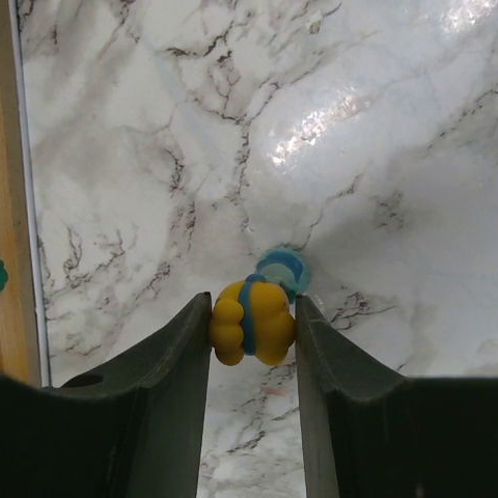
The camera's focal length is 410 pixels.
**Question:** how far is the hand from the small yellow-haired figurine at column 251, row 324 at the finger tips
**Answer:** 1.5 centimeters

